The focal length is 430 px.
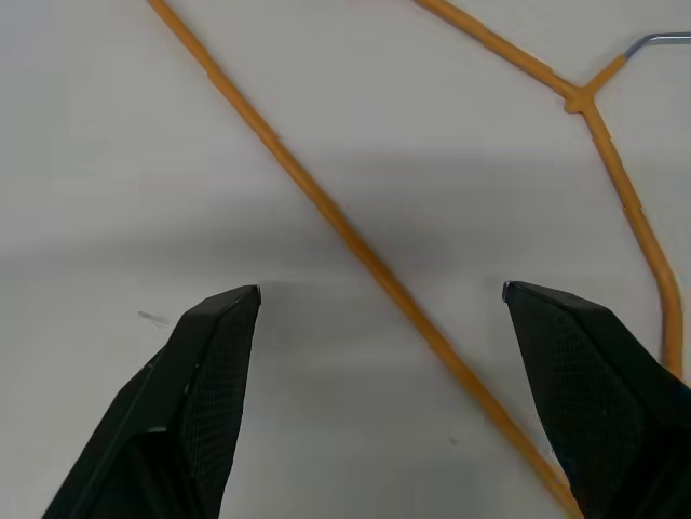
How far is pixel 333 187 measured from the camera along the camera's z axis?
4.55 inches

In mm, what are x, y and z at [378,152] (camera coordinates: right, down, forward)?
(10, -29, 118)

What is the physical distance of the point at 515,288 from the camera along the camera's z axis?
0.097 metres

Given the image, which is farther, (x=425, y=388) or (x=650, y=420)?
(x=425, y=388)

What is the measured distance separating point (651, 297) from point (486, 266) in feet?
0.159

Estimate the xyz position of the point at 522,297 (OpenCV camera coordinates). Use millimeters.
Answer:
(41, 9, 96)

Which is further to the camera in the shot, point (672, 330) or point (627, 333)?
point (672, 330)

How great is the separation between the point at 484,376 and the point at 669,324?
0.055m

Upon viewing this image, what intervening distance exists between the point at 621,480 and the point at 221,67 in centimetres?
12.6

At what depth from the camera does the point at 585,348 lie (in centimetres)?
7.0

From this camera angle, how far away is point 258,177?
0.377 ft

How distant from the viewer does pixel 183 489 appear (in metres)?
0.061

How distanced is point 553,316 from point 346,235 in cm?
5.4

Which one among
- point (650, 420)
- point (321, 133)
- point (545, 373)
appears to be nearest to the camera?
point (650, 420)

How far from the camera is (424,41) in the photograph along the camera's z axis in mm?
125

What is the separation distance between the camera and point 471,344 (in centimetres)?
11.3

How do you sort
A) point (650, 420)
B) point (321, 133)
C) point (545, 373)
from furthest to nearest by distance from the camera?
1. point (321, 133)
2. point (545, 373)
3. point (650, 420)

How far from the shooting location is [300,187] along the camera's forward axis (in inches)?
4.54

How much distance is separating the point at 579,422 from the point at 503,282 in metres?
0.049

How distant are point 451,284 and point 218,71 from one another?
86 mm

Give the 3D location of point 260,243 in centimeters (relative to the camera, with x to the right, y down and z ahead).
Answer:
(-2.1, -0.4, 11.3)

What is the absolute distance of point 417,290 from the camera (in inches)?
4.50
